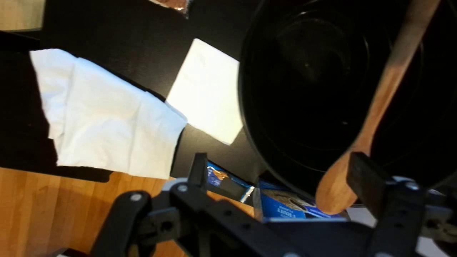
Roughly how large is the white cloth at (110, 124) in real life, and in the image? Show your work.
Physical span: about 28.4 cm
Edge pixels: (42, 102), (175, 145)
Span in the image = sqrt((175 - 42)^2 + (145 - 102)^2) = 140 px
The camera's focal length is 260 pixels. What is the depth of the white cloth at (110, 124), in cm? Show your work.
Depth = focal length * physical span / span in the image = 260 * 28.4 / 140 = 52.7 cm
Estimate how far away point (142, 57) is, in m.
0.524
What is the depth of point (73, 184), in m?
1.510
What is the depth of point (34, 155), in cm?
90.0
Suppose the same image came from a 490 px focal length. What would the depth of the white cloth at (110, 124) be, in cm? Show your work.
Depth = focal length * physical span / span in the image = 490 * 28.4 / 140 = 99.4 cm
